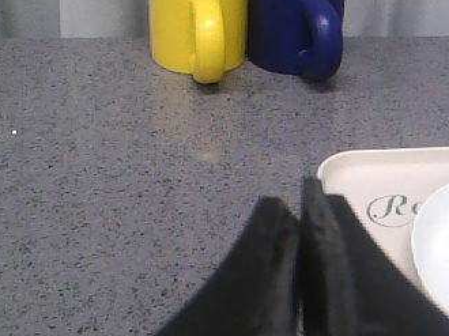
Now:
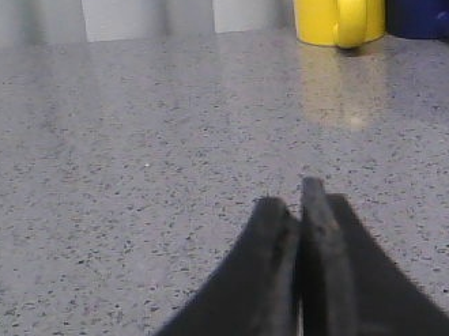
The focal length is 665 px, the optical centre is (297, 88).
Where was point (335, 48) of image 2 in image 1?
[191, 79]
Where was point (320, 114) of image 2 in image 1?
[165, 190]
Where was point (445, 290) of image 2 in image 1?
out of view
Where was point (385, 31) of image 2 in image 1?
[246, 58]
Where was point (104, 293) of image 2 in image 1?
out of view
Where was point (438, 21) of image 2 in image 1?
[299, 58]
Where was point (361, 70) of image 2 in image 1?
[215, 117]
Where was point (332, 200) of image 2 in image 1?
on the gripper
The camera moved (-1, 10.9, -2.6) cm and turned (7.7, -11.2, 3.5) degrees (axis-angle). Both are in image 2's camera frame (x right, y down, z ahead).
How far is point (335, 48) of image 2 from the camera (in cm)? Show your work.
In image 1: (191, 79)
Lens distortion: small
Without the rotation = (191, 79) rotated by (-7.7, 11.2, -3.5) degrees = (324, 171)
Disparity in y = 171 - 48 = 123 px
Pixels from centre = 171 - 88 = 83 px
Depth = (focal length * move down - pixels from centre * move ahead) / disparity = (665 * 10.9 - 83 * (-2.6)) / 123 = (7248.5 - (-215.8)) / 123 = 7464.3 / 123 = 60.7 cm
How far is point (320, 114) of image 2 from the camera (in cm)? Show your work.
In image 1: (165, 190)
Lens distortion: small
Without the rotation = (165, 190) rotated by (-7.7, 11.2, -3.5) degrees = (304, 285)
Disparity in y = 285 - 114 = 171 px
Pixels from centre = 285 - 88 = 197 px
Depth = (focal length * move down - pixels from centre * move ahead) / disparity = (665 * 10.9 - 197 * (-2.6)) / 171 = (7248.5 - (-512.2)) / 171 = 7760.7 / 171 = 45.4 cm
